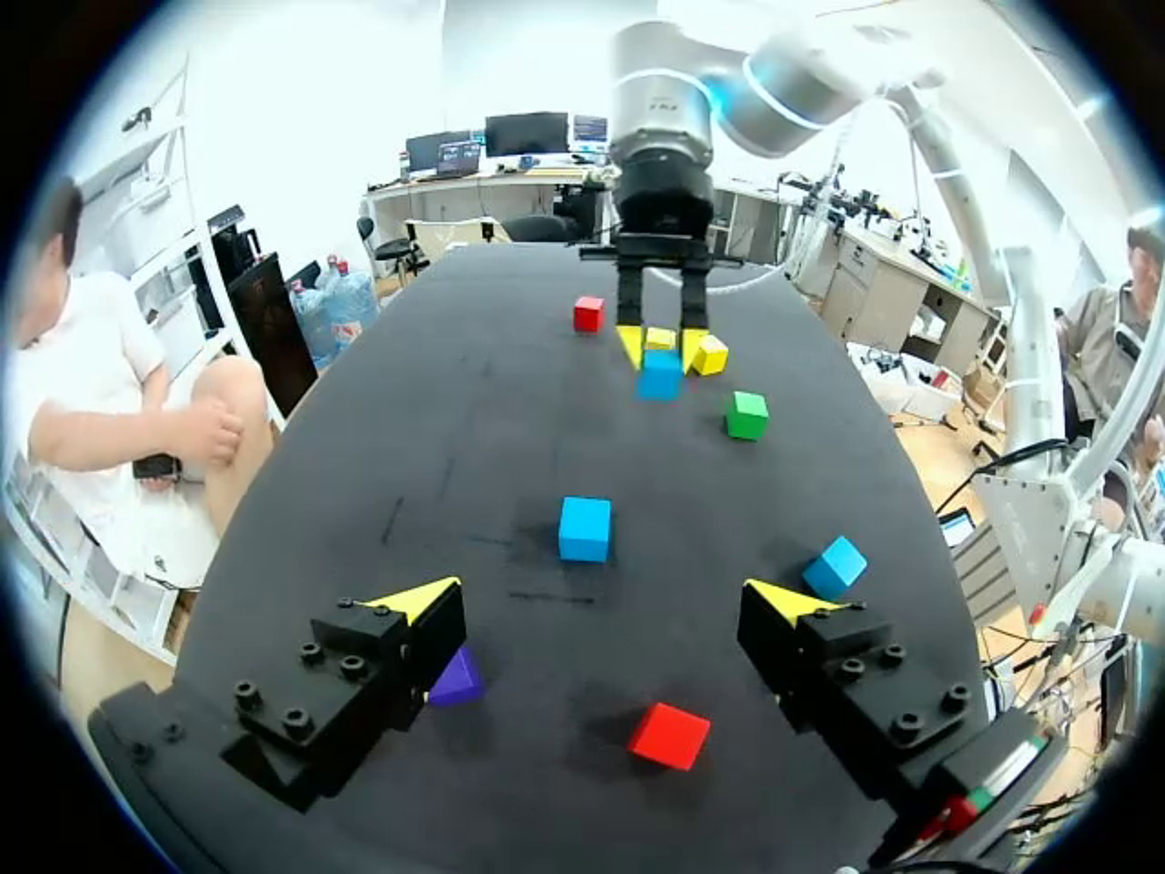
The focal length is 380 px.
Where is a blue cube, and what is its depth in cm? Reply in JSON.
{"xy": [585, 527], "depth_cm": 22.9}
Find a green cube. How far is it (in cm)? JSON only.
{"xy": [747, 408], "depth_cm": 31.5}
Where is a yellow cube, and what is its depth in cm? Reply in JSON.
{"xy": [710, 363], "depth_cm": 38.6}
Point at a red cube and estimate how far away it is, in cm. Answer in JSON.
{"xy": [668, 736], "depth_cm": 14.5}
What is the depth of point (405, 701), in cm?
6.3
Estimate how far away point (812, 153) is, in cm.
180.3
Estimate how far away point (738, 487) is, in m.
0.294
